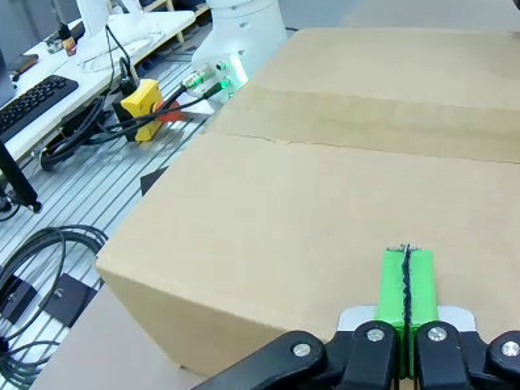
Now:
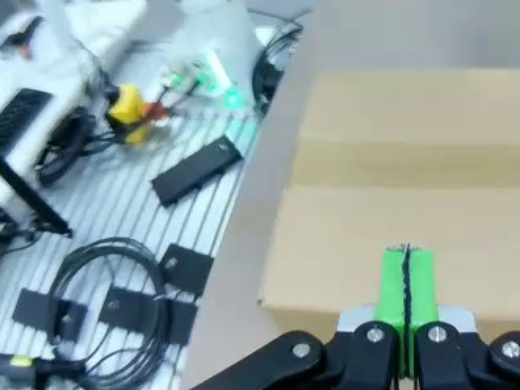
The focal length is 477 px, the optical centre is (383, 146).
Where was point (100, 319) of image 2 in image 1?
[43, 307]
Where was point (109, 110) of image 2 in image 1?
[121, 100]
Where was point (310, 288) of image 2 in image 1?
[165, 251]
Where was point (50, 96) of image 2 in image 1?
[74, 84]
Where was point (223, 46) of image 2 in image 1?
[248, 49]
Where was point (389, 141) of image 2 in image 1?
[352, 89]
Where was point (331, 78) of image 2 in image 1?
[311, 31]
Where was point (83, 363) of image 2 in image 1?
[4, 340]
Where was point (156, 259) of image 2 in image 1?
hidden
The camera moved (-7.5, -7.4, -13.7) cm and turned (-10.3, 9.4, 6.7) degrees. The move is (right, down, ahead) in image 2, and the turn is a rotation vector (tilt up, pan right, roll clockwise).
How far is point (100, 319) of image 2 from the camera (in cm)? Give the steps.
Match in image 1: (43, 307)
Lens distortion: too large to triangulate
Estimated depth ≈ 55.5 cm
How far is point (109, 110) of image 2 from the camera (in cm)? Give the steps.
Match in image 1: (121, 100)
Lens distortion: too large to triangulate
Estimated depth ≈ 73.1 cm
